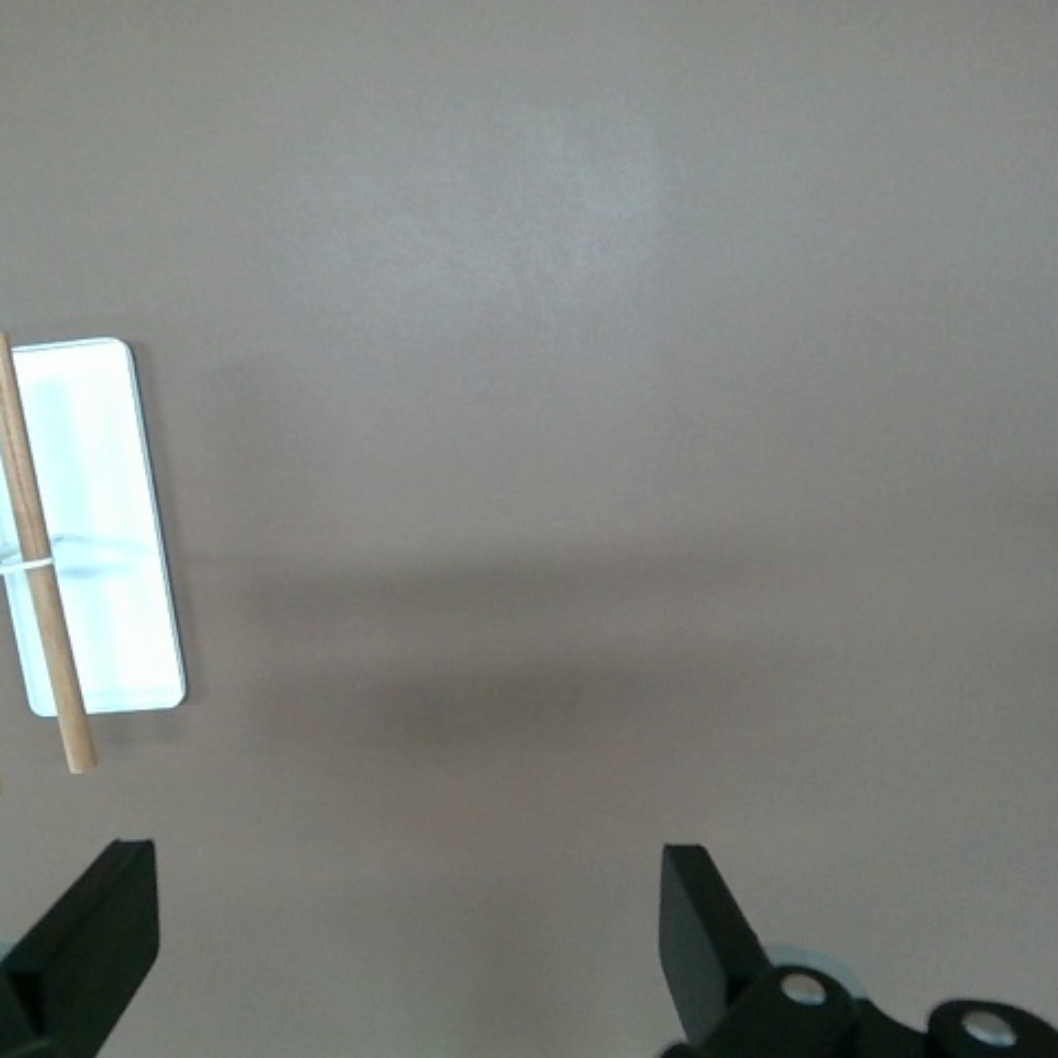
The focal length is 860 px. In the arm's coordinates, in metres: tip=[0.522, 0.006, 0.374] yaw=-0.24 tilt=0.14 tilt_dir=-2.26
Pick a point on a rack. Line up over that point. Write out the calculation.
Rack: at (45, 554)
Where the gripper would land: (487, 507)
Offset right in the image ~ -0.230 m
Offset up in the image ~ -0.004 m
Image right, in the arm's axes = (cos(yaw), sin(yaw)) = (cos(-0.24), sin(-0.24)) = (0.971, -0.238)
Image up, in the arm's axes = (-sin(yaw), cos(yaw)) = (0.238, 0.971)
Move = offset right * image right + offset up * image up = -0.230 * (0.971, -0.238) + (-0.004) * (0.238, 0.971) = (-0.224, 0.051) m
Target = tip + move = (0.522, 0.006) + (-0.224, 0.051) = (0.298, 0.057) m
Distance to move = sqrt((-0.224)**2 + 0.051**2) = 0.230 m
Lined up before moving (within 0.02 m)? 0.230 >= 0.02, so no
